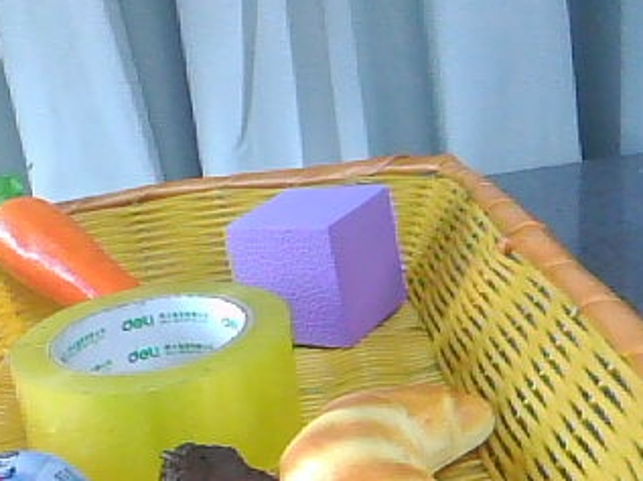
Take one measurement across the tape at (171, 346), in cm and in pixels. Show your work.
Physical size ≈ 10.2 cm
Opposite edges: (24, 429), (292, 355)
Size in pixels = sqrt((292 - 24)^2 + (429 - 355)^2) = 278 px
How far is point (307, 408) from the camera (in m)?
0.42
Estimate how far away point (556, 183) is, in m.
0.69
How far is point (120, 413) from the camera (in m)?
0.34
